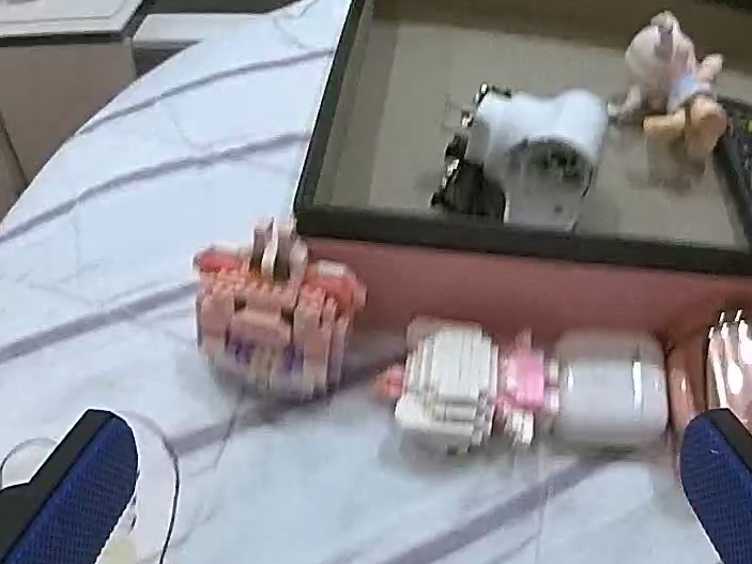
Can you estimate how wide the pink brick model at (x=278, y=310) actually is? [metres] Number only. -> 0.050
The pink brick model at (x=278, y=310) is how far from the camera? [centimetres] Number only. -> 20.1
